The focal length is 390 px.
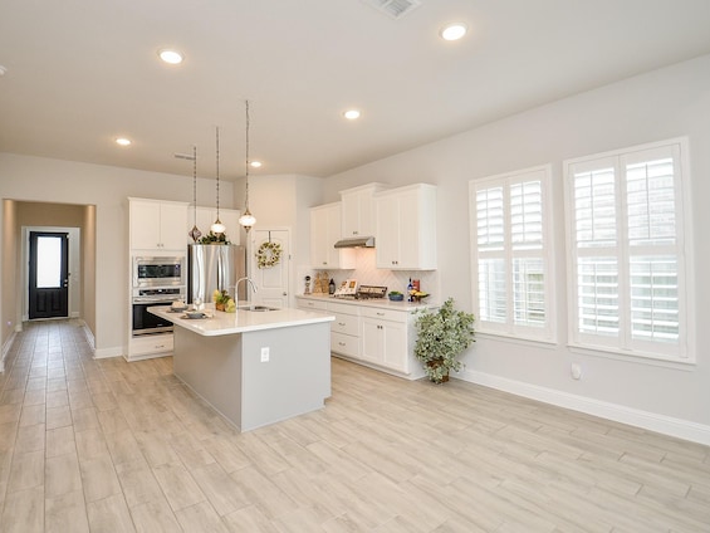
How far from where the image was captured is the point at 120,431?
3.21m

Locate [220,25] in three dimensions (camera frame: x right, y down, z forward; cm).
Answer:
(-88, -157, 251)

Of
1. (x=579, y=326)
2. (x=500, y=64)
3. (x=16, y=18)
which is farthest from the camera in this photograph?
(x=579, y=326)

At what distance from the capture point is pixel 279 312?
4072 millimetres

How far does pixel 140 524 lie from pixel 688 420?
12.9 feet

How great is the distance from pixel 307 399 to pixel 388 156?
357 cm

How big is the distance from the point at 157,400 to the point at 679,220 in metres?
4.96

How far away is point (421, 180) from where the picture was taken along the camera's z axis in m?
5.17

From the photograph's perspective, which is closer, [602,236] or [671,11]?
[671,11]

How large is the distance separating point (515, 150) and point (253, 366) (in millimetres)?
3412

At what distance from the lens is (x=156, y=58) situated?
2867 mm

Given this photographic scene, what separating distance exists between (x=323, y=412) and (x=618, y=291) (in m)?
2.82

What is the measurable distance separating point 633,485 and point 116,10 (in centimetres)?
435

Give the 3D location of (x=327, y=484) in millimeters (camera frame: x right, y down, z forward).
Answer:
(-180, 1391, 2488)

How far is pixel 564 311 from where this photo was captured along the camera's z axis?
12.6ft

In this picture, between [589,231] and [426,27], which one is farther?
[589,231]

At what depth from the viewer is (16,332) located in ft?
25.9

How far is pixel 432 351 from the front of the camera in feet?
14.5

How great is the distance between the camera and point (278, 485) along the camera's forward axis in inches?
97.1

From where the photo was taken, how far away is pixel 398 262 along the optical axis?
509cm

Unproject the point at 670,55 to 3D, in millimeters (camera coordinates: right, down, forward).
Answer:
(2391, -1600, 3094)

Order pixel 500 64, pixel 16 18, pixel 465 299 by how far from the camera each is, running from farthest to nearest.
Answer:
pixel 465 299 > pixel 500 64 > pixel 16 18

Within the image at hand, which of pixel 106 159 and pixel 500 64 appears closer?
pixel 500 64
